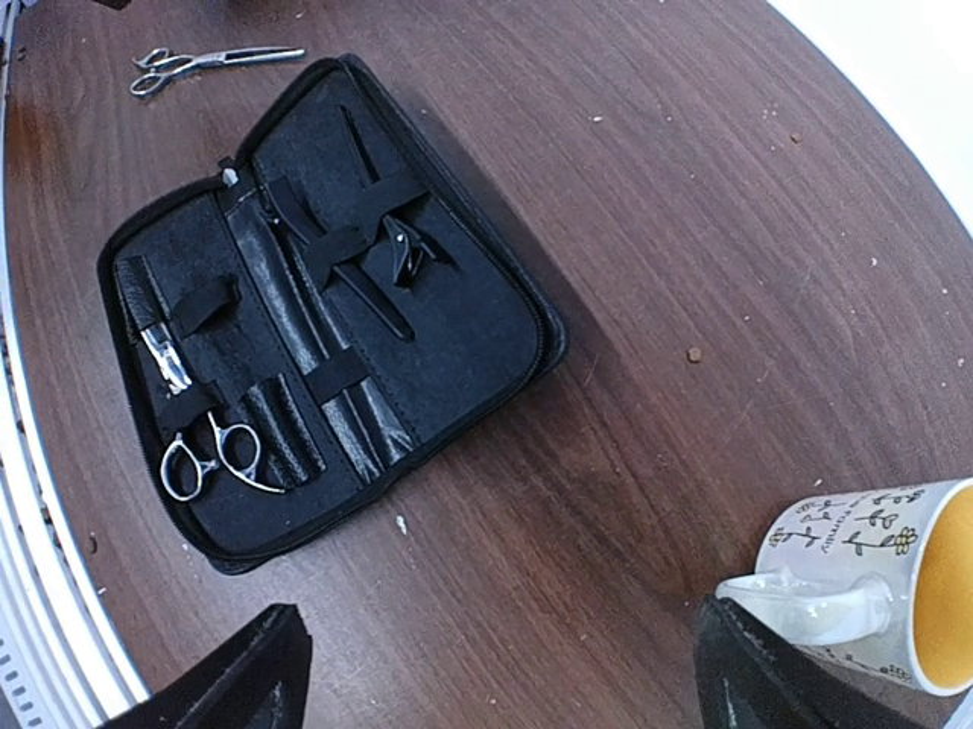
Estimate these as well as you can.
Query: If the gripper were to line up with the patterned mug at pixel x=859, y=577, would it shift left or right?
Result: Hmm, right.
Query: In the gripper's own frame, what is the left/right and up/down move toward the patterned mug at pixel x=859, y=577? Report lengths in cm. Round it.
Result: Shift 14 cm to the right and 5 cm down.
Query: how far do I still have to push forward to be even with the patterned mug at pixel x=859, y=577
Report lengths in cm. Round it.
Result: Something like 4 cm.
